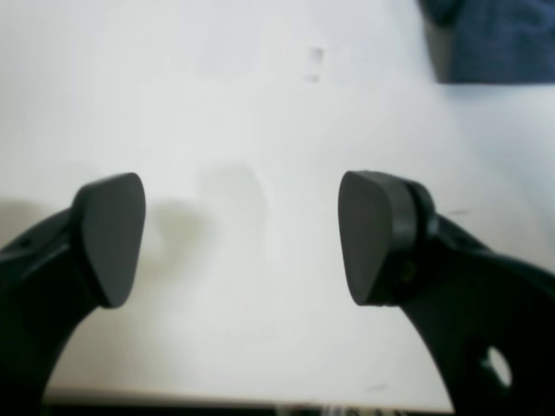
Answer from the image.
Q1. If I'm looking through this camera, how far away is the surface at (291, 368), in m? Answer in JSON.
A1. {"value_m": 0.162}

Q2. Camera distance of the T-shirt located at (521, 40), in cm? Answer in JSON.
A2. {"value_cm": 19.2}

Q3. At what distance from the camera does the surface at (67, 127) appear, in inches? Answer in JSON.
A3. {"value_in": 7.2}

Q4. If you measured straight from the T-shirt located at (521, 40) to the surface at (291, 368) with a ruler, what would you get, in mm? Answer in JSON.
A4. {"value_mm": 225}

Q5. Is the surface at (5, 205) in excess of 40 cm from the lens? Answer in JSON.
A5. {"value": false}

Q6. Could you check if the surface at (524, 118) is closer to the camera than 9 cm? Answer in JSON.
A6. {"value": false}

